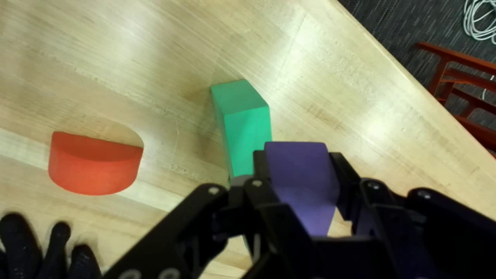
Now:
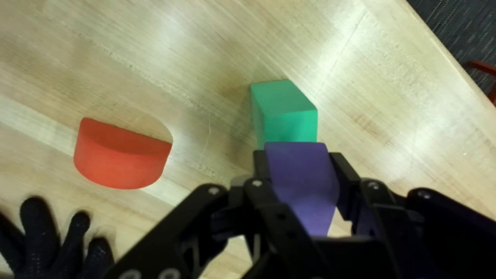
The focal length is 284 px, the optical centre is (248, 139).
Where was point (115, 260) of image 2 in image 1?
[101, 264]
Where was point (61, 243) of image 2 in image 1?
[43, 255]
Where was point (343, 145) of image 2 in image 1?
[300, 133]
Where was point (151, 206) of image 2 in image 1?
[129, 209]
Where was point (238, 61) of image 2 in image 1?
[198, 67]
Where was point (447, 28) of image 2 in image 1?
[395, 13]
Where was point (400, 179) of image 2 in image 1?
[353, 157]
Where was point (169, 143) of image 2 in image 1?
[141, 147]
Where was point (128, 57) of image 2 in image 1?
[92, 71]
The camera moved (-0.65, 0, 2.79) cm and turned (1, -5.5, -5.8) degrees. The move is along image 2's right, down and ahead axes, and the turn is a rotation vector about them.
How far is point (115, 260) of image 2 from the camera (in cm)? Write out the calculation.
In image 1: (101, 264)
Lens distortion: small
With the camera's turn undone = (101, 264) rotated by (-1, 5.5, 5.8) degrees = (122, 251)
Parallax in y = 251 - 260 = -9 px, too small to triangulate
Estimated depth ≈ 33.6 cm
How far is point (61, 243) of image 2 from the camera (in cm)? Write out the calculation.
In image 1: (43, 255)
Lens distortion: small
With the camera's turn undone = (43, 255) rotated by (-1, 5.5, 5.8) degrees = (71, 234)
Parallax in x = 71 - 61 = 10 px
Pixels from centre = 71 - 248 = -177 px
Depth = (focal length * move right - pixels from centre * move ahead) / parallax = (284 * (-0.65) - (-177) * 2.79) / 10 = (-184.6 - (-493.83)) / 10 = 309.23 / 10 = 30.9 cm
